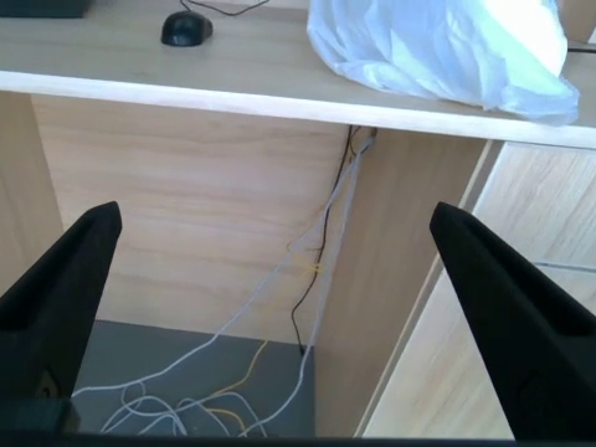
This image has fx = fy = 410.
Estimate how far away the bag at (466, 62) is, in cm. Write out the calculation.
Actual size ≈ 19.9 cm
Opposite edges: (324, 62), (564, 62)
Size in the image = 564 - 324 = 240 px
Depth = focal length × actual size / size in the image = 410 × 19.9 / 240 = 34.0 cm
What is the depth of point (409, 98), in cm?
34.8
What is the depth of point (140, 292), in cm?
118.9
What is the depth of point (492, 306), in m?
0.099
